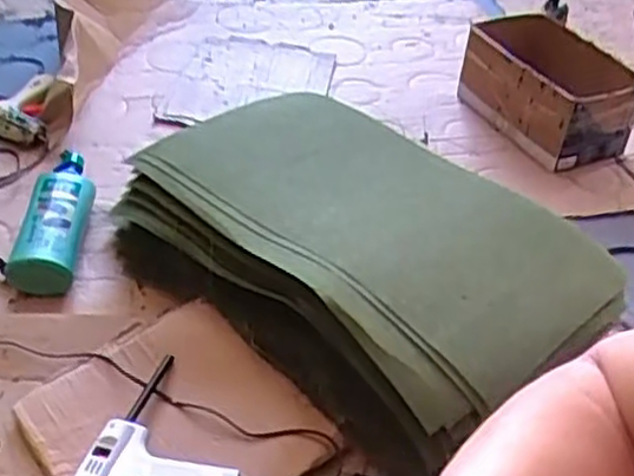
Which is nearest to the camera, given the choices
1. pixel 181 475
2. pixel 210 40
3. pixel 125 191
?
pixel 181 475

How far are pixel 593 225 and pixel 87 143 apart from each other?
825 mm

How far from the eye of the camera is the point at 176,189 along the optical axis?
1.04m

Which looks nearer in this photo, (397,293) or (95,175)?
(397,293)

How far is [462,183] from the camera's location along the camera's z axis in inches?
42.79

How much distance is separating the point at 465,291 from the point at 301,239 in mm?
196

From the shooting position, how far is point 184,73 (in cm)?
152.5

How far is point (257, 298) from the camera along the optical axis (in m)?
0.95

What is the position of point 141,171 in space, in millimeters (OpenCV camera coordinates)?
(-232, -87, 1088)

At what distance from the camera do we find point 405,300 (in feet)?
2.89

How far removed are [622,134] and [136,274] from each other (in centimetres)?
82.9

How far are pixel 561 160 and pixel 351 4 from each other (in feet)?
2.17

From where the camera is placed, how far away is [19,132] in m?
1.31

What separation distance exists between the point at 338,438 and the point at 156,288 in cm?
33.1

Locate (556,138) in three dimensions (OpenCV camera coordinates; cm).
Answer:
(38.8, -16.1, 133.1)

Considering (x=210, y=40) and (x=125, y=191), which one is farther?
(x=210, y=40)

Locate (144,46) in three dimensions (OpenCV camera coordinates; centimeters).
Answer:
(-33.0, -36.6, 158.2)

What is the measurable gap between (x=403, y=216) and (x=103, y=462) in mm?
439

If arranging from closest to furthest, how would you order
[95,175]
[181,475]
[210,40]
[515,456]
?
[515,456] < [181,475] < [95,175] < [210,40]

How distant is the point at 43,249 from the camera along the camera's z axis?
3.454ft

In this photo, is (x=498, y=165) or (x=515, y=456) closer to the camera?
(x=515, y=456)

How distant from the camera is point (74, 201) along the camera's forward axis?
1.15m

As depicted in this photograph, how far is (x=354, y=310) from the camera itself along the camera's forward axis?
2.864 ft
